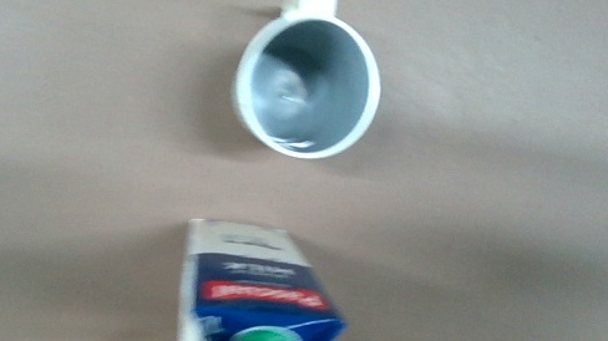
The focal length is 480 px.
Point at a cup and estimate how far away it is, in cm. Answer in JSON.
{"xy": [307, 86], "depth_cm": 37.8}
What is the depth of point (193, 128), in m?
0.376
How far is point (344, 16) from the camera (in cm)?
37.2
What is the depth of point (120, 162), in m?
0.375
